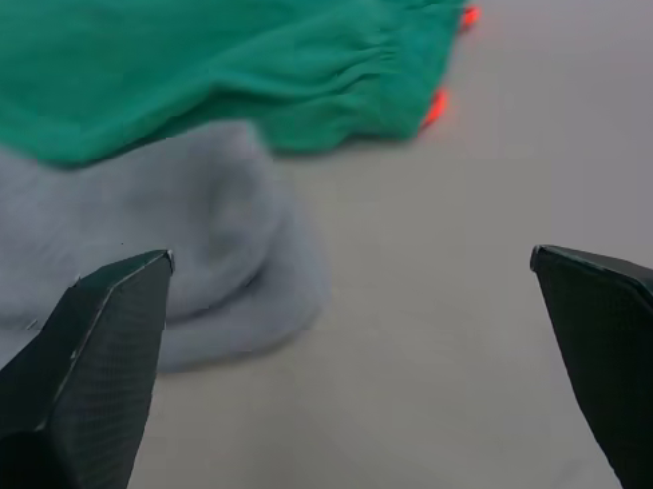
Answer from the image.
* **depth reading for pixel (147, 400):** 0.082 m
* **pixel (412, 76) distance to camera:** 0.235 m
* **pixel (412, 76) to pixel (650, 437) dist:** 0.192 m
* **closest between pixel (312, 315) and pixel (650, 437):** pixel (650, 437)
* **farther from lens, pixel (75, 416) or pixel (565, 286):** pixel (565, 286)
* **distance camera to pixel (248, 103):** 0.223 m
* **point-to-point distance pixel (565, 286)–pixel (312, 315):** 0.076 m
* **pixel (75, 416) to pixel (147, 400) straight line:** 0.023 m
